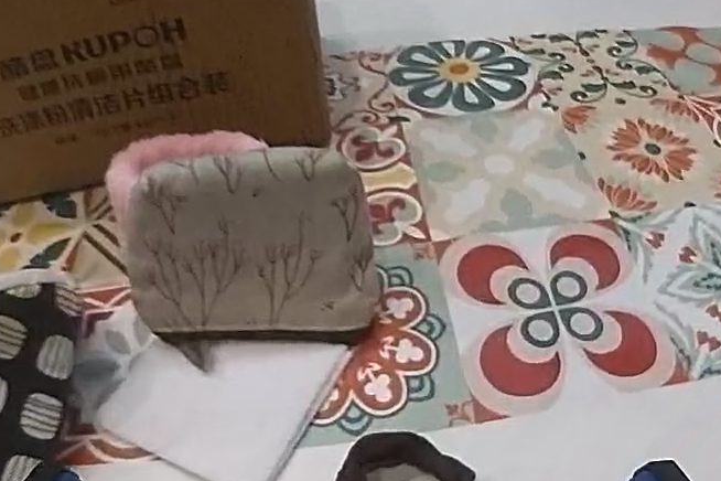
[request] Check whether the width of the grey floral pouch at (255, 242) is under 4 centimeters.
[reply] No.
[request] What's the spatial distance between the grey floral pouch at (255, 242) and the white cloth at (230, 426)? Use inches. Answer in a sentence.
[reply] The straight-line distance between the grey floral pouch at (255, 242) and the white cloth at (230, 426) is 2.9 inches.
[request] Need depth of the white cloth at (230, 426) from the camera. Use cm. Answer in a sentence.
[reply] The white cloth at (230, 426) sits 25.6 centimeters from the camera.
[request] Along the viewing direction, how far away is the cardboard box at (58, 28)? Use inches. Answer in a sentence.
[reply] Measured from the camera, the cardboard box at (58, 28) is 11.6 inches away.
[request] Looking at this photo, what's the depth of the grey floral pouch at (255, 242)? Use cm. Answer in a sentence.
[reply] In this image, the depth of the grey floral pouch at (255, 242) is roughly 26.8 centimeters.
